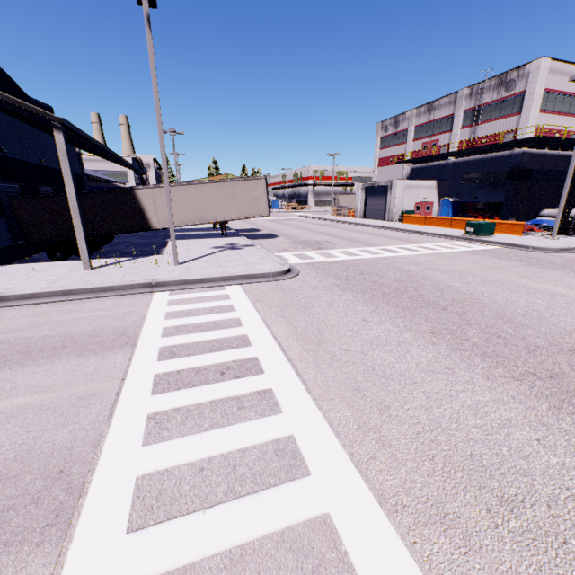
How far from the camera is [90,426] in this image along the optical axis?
13.0 ft

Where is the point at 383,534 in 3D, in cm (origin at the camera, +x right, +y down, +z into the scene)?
(89, 230, 268)

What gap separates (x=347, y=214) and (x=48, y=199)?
37.0 metres

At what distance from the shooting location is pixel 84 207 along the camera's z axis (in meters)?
17.7

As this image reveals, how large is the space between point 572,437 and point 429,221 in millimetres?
29685

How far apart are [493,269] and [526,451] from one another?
1124 centimetres

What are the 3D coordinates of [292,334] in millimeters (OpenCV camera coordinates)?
(114, 1088, 6633)

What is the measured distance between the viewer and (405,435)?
3.80 metres

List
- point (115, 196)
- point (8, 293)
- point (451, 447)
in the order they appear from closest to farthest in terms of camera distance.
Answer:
point (451, 447) → point (8, 293) → point (115, 196)

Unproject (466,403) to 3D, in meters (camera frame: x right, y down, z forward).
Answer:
(2.73, 1.77, 4.38)

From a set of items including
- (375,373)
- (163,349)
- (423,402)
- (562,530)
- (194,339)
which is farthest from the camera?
(194,339)

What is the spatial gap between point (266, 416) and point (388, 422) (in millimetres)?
1719

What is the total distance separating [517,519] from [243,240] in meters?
18.9

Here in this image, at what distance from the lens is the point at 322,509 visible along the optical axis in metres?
2.89

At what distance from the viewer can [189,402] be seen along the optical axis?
4414mm

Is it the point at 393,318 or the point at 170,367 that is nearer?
the point at 170,367

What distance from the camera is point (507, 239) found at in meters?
20.0

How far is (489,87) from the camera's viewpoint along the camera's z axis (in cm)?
3078

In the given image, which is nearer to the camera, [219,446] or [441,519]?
[441,519]

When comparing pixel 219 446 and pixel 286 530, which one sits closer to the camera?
pixel 286 530

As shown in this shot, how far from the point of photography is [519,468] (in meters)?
3.32

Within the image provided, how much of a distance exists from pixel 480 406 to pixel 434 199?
124 feet

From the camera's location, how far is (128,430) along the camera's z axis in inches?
153
